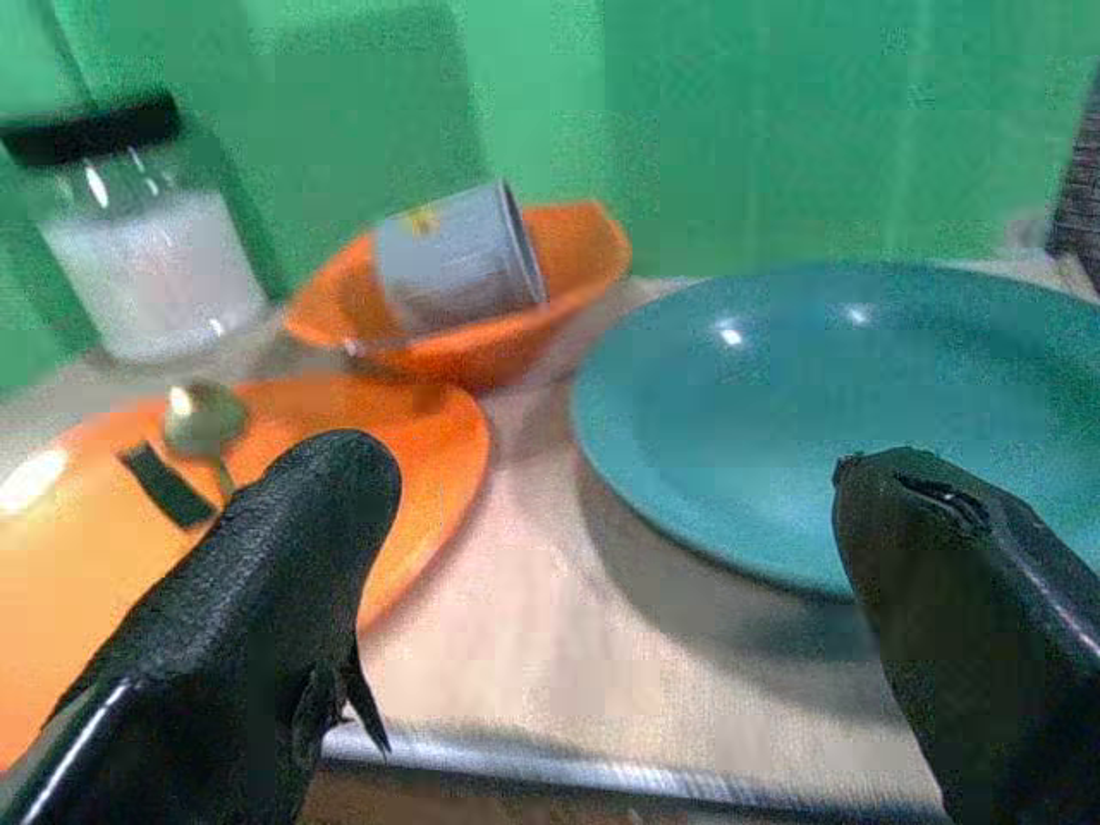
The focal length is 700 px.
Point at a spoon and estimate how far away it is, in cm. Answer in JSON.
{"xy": [203, 416], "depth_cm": 33.9}
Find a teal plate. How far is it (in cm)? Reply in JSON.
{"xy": [719, 404], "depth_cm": 30.7}
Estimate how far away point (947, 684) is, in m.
0.074
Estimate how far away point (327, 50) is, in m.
0.417
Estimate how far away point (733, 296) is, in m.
0.345
